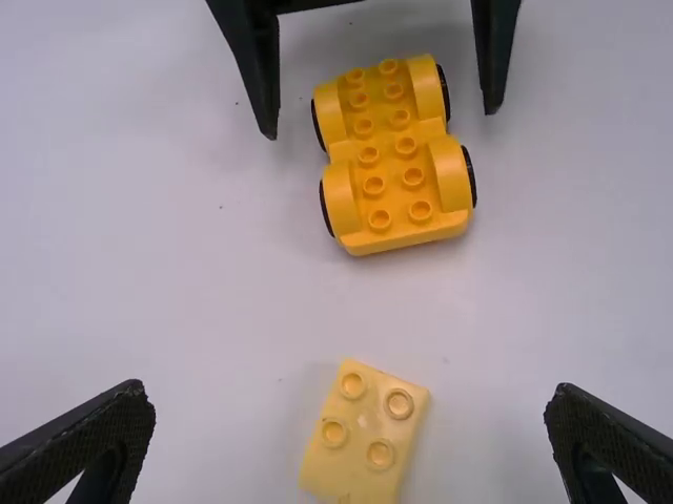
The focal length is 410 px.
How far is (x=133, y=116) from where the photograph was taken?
0.855 ft

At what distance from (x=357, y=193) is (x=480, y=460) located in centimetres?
10.9

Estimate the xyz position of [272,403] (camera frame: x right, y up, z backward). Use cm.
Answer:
(-2.9, -5.9, -16.4)

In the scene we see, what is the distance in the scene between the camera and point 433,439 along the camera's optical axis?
0.145 m

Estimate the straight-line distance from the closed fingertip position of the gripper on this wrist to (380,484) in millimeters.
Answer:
49

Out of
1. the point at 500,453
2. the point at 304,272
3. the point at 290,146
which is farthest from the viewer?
the point at 290,146

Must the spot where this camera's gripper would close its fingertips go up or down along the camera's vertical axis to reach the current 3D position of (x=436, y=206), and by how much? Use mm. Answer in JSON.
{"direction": "up", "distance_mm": 54}

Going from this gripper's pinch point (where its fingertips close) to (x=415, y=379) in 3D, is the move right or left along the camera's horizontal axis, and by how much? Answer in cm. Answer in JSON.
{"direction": "right", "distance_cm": 2.6}

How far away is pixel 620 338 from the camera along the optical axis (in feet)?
0.474

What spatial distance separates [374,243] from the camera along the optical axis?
16.3 cm

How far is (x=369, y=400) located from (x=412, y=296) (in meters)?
0.049

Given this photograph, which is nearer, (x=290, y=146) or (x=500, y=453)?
(x=500, y=453)

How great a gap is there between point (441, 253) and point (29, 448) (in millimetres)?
145

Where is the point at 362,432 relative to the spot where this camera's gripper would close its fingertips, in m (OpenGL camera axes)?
(0.005, -0.023, -0.038)

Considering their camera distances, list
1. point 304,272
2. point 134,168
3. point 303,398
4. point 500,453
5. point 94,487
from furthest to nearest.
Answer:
1. point 134,168
2. point 304,272
3. point 303,398
4. point 500,453
5. point 94,487

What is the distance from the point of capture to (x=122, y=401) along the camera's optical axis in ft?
0.273

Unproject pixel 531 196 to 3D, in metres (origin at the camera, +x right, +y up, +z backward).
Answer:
(0.079, 0.025, -0.175)

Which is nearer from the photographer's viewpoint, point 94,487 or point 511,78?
point 94,487

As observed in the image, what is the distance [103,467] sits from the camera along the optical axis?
0.082 meters

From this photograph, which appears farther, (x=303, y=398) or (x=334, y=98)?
(x=334, y=98)

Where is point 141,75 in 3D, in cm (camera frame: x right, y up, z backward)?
(-13.9, 12.3, -27.6)

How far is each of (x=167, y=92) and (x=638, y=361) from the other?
285mm

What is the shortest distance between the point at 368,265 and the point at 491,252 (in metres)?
0.051

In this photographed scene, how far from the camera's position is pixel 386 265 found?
0.177 metres

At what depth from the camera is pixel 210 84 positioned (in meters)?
0.255

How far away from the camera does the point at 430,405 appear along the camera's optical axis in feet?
0.493

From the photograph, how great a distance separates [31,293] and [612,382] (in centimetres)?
27.4
